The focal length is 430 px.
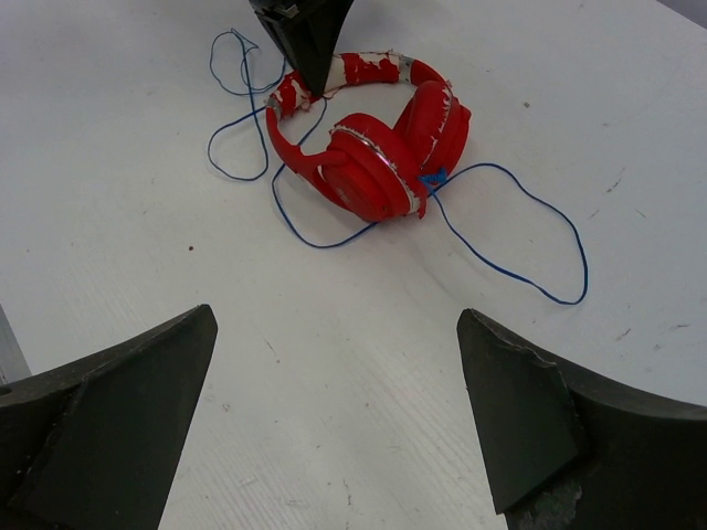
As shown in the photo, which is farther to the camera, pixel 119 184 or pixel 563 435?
pixel 119 184

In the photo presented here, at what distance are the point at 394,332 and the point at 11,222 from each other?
0.352m

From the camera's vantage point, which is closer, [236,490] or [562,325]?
[236,490]

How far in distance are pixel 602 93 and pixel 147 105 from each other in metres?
0.449

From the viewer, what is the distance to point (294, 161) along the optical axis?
0.347m

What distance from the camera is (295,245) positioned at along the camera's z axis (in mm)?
360

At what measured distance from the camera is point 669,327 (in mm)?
319

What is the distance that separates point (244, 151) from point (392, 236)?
16.3 centimetres

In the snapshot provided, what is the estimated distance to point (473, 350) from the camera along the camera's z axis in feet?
0.448

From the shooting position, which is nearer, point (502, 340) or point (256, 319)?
point (502, 340)

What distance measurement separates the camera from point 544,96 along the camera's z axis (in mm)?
415

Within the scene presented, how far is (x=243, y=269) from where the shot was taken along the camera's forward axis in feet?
1.157

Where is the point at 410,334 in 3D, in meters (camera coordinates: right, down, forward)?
(0.042, 0.047, 0.325)

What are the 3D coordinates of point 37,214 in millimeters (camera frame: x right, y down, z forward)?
(-284, -51, 384)

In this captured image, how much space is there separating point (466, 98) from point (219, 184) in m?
0.249

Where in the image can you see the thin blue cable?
(519,243)

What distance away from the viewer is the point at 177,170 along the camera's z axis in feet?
1.303

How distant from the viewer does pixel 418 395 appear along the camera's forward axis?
1.005ft
